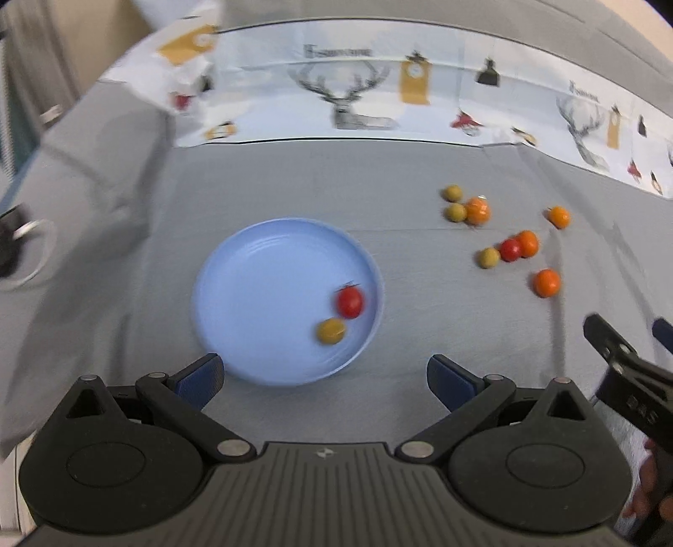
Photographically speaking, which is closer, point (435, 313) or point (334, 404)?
point (334, 404)

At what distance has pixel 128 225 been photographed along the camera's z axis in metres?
0.321

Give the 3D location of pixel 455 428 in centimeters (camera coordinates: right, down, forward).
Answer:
(3.1, 3.6, 6.6)

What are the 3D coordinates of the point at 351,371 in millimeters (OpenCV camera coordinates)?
(23, 89, 300)

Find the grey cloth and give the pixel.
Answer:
[294, 181]

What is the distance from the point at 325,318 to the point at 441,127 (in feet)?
1.474

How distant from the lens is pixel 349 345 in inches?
11.99

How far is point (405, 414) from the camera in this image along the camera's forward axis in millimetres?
278

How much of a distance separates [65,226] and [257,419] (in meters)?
0.272

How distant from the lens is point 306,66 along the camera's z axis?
504mm

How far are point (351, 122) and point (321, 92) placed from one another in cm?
10.7

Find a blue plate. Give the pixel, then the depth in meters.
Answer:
(235, 269), 0.346 meters

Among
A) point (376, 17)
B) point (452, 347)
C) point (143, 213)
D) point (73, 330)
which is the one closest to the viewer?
point (73, 330)

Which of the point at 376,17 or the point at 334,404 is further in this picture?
the point at 376,17

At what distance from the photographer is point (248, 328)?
31.5cm

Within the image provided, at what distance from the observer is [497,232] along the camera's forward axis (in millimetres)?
400

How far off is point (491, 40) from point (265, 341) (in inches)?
27.11

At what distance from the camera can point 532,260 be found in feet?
1.237

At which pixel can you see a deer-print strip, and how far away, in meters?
[358,83], 0.536 meters

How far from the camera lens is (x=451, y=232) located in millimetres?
398
